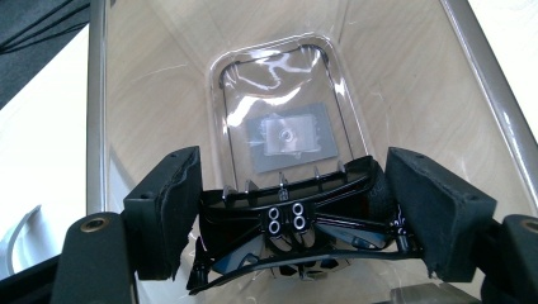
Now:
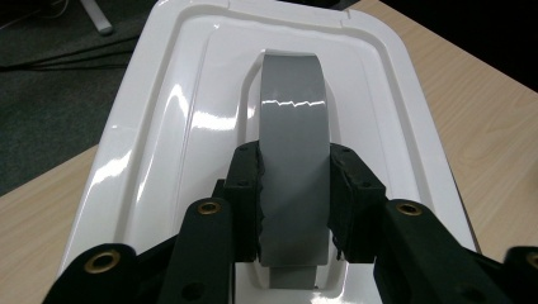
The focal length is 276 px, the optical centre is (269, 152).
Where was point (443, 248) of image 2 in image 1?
on the gripper
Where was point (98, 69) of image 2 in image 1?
[66, 33]
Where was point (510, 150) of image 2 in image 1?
out of view
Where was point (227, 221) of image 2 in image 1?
on the gripper
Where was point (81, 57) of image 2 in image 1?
[46, 25]
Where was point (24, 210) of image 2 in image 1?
out of view
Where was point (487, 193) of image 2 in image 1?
out of view
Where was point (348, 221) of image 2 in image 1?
on the gripper
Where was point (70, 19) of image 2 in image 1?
out of view
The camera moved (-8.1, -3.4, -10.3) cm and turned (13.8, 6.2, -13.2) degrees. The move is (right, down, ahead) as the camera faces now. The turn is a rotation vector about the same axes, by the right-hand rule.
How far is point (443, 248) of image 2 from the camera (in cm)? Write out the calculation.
In image 1: it moves with the camera, so can't triangulate
Depth by eye ≈ 5.7 cm
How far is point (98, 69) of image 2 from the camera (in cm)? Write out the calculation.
In image 1: (66, 33)
Lens distortion: small
Without the rotation = (66, 33) rotated by (-13.8, -6.2, 13.2) degrees = (64, 54)
Shift in x = 64 - 98 = -34 px
Pixels from centre = 64 - 269 = -205 px
Depth = (focal length · move right - pixels from centre · move ahead) / shift = (276 · (-8.1) - (-205) · (-10.3)) / (-34) = (-2235.6 - 2111.5) / (-34) = -4347.1 / (-34) = 127.9 cm
